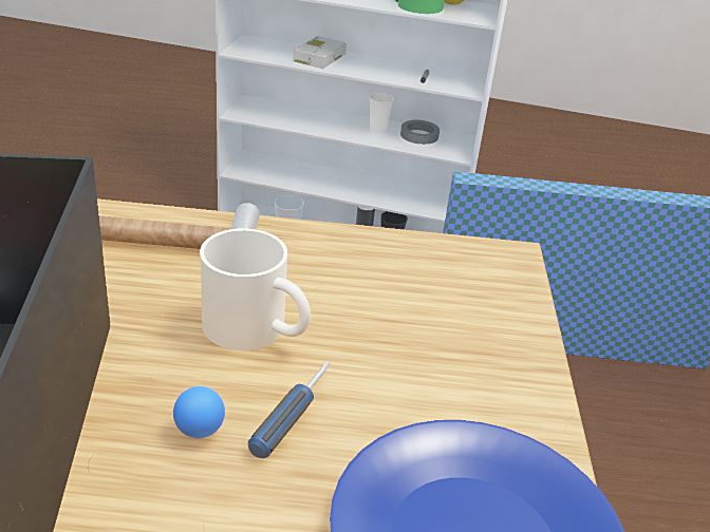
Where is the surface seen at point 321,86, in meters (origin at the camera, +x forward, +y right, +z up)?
(2.402, -0.097, 0.523)

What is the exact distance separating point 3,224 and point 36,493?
0.252 m

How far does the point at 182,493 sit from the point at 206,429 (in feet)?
0.166

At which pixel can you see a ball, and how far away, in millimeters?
(199, 412), 615 millimeters

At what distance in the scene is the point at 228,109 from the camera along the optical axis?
2382mm

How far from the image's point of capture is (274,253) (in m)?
0.745

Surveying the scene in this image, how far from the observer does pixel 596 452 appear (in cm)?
190.5

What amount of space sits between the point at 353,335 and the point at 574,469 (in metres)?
0.233

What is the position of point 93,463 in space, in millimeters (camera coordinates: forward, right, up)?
(609, -194, -147)

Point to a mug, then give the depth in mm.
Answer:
[247, 298], 697 mm

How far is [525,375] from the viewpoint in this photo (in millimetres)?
735

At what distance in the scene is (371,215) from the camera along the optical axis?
2.464 m

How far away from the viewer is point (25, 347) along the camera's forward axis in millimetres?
480

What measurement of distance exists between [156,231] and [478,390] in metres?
0.360

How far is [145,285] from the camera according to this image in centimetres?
79.5

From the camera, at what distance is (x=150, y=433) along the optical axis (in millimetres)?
639

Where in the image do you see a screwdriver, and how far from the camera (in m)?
[283, 417], 0.638 m
